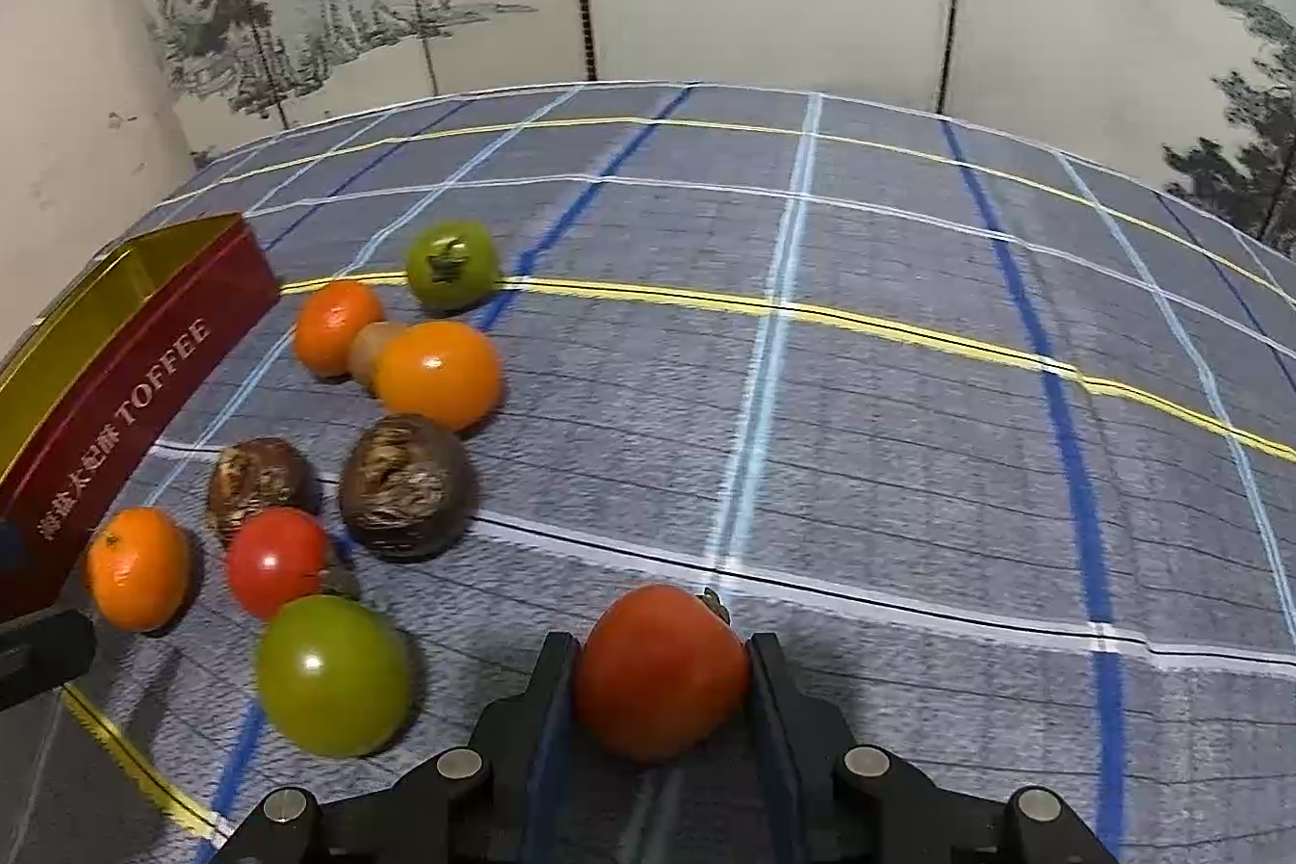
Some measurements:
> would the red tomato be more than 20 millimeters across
yes
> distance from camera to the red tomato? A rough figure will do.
approximately 99 millimeters
